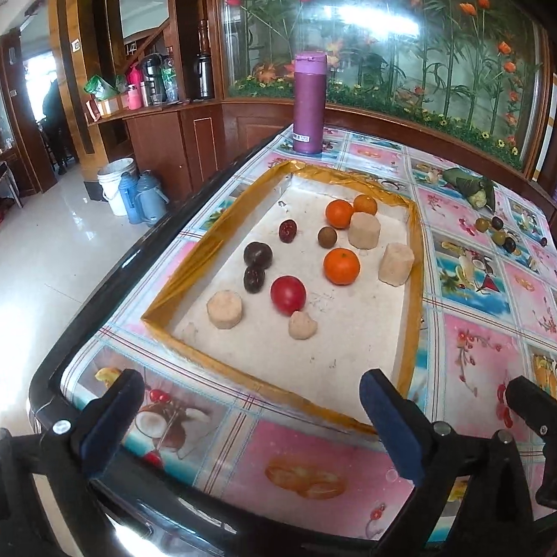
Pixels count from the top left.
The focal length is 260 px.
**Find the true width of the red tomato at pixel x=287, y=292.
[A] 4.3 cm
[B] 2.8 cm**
[B]

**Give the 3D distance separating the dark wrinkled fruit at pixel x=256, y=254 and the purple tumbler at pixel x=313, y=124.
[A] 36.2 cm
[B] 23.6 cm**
[A]

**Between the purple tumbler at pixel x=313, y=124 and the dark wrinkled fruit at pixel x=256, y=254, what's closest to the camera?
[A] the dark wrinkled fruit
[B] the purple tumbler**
[A]

